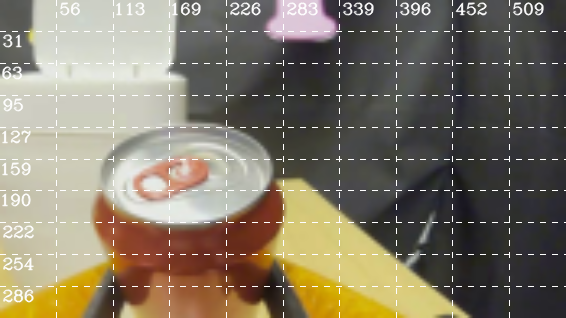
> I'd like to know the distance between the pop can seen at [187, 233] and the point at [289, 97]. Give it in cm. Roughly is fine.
Roughly 73 centimeters
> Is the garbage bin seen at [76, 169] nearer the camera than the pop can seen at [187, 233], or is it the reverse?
The pop can
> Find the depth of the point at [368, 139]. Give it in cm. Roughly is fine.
Roughly 87 centimeters
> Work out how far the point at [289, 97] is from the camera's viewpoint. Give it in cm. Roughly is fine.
Roughly 80 centimeters
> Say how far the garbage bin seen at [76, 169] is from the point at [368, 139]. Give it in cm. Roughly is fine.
Roughly 74 centimeters
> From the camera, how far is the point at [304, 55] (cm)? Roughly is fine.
Roughly 77 centimeters
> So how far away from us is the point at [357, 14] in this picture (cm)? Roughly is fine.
Roughly 76 centimeters
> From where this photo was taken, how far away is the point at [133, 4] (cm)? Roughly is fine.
Roughly 37 centimeters
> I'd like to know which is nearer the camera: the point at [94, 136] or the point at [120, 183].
The point at [120, 183]
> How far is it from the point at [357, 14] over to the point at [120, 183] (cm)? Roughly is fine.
Roughly 82 centimeters
